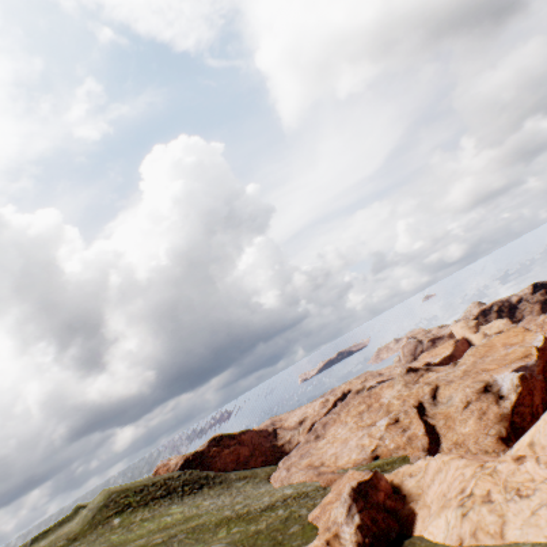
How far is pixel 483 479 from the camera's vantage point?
87.0ft

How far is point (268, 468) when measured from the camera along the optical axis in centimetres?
6345

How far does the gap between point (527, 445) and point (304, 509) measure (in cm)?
1734

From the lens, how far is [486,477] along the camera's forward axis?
26.6 metres

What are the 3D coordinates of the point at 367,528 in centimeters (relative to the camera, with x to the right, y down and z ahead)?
(535, 1509, 2656)

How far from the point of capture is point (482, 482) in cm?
2636

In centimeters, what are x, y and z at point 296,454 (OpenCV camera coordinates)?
(285, 2523, 6159)

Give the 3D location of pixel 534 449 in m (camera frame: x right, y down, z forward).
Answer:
(16.81, 11.57, 30.09)

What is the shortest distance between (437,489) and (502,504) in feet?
21.9

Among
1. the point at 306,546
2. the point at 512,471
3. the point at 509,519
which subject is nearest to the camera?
the point at 509,519

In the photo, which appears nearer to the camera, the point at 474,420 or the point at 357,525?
the point at 357,525

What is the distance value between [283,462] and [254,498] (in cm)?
1631

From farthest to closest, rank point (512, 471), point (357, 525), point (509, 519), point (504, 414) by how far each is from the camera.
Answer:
point (504, 414), point (357, 525), point (512, 471), point (509, 519)

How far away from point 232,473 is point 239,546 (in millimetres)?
35490

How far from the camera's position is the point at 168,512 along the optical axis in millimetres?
48922

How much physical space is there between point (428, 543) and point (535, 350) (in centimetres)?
3368

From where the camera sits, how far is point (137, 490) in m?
56.7

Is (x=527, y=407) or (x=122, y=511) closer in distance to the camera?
(x=527, y=407)

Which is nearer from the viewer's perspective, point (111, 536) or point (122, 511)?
point (111, 536)

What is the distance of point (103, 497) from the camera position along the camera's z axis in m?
59.0

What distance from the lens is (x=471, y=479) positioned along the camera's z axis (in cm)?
2723

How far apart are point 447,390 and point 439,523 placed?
95.0 ft

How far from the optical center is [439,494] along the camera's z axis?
29355 mm
